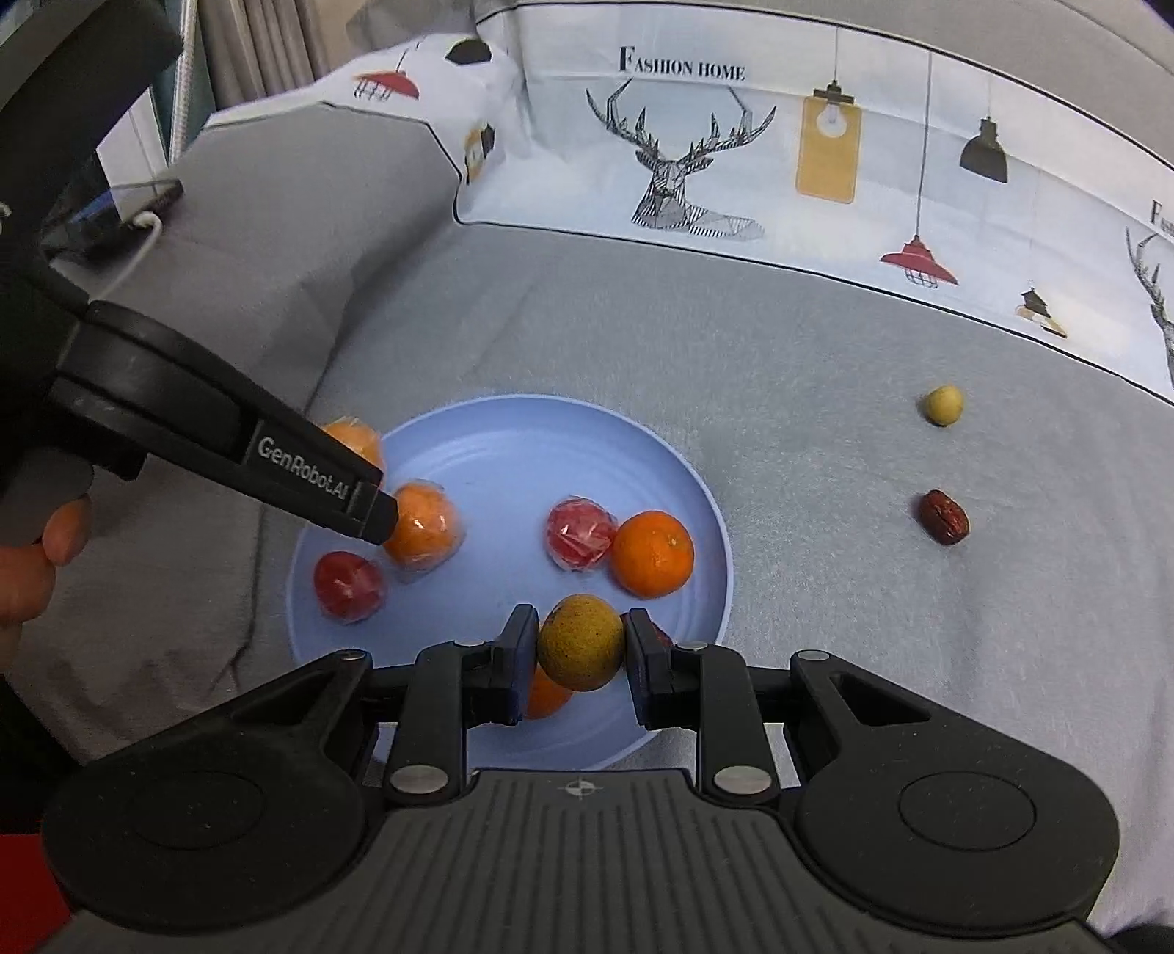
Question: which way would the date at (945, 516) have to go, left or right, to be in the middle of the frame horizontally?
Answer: left

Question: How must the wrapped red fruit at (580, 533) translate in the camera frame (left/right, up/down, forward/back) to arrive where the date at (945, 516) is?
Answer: right: 19.3 cm, up: 0.5 cm, forward: 0.7 cm

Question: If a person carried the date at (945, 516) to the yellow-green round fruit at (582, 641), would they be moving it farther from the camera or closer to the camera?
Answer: closer

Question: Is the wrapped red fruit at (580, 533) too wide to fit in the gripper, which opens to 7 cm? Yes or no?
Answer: no

